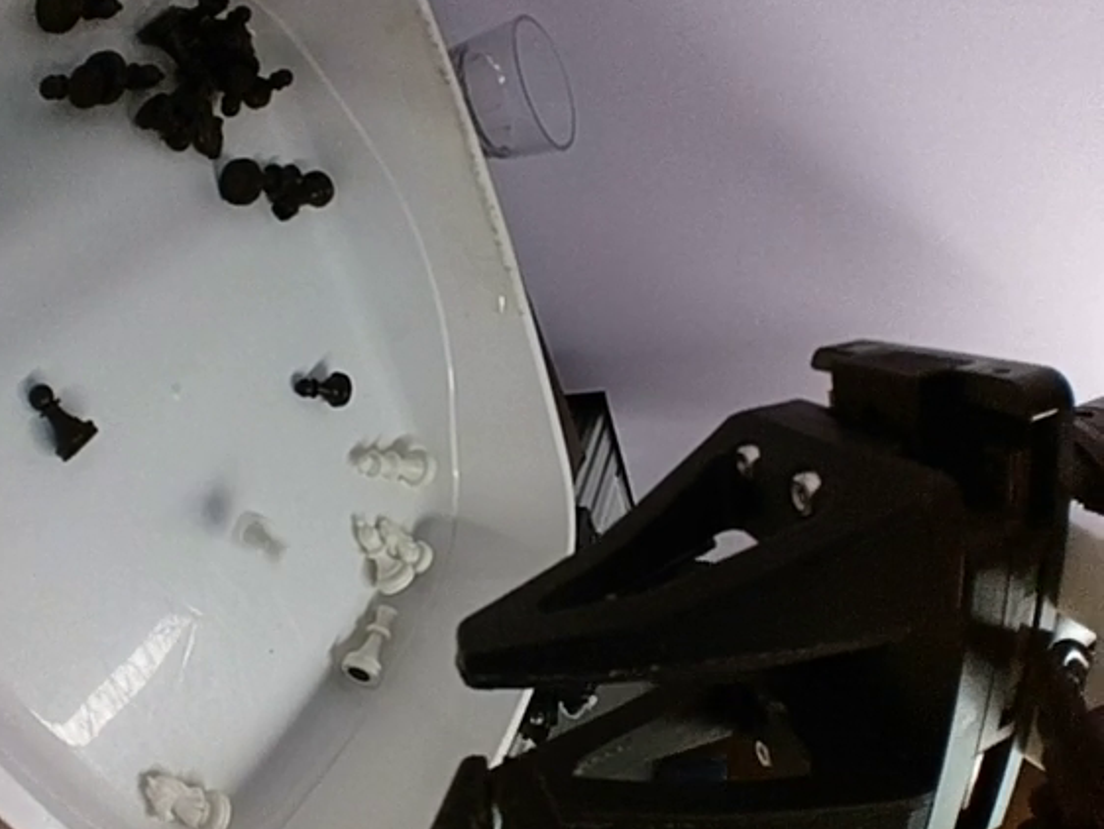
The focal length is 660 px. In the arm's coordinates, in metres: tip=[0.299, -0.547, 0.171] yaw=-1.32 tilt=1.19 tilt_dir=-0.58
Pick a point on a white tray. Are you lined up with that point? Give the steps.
White tray: at (67, 623)
Spot straight below the gripper: (53, 671)
Error right in the picture ≈ 0.005 m
Error up in the picture ≈ 0.015 m
Picture right, in the arm's axes = (cos(yaw), sin(yaw)) = (cos(-1.32), sin(-1.32)) = (0.248, -0.969)
Picture up, in the arm's axes = (-sin(yaw), cos(yaw)) = (0.969, 0.248)
Move = error right × picture right + error up × picture up = 0.005 × (0.248, -0.969) + 0.015 × (0.969, 0.248) = (0.016, -0.001) m
Target = tip + move = (0.299, -0.547) + (0.016, -0.001) = (0.315, -0.548) m
Length of the move = √(0.016² + (-0.001)²) = 0.016 m
Lined up (within 0.02 m)? 0.016 < 0.02, so yes
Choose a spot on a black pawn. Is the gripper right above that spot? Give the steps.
Black pawn: at (71, 433)
Spot straight below the gripper: (53, 671)
Error right in the picture ≈ -0.006 m, after correcting for the viewing angle (in raw pixels, the point is right of the landing spot)
Error up in the picture ≈ 0.073 m
Picture right, in the arm's axes = (cos(yaw), sin(yaw)) = (cos(-1.32), sin(-1.32)) = (0.248, -0.969)
Picture up, in the arm's axes = (-sin(yaw), cos(yaw)) = (0.969, 0.248)
Move = error right × picture right + error up × picture up = -0.006 × (0.248, -0.969) + 0.073 × (0.969, 0.248) = (0.069, 0.024) m
Target = tip + move = (0.299, -0.547) + (0.069, 0.024) = (0.368, -0.523) m
Length of the move = √(0.069² + 0.024²) = 0.073 m
Lined up (within 0.02 m)? 0.073 ≥ 0.02, so no
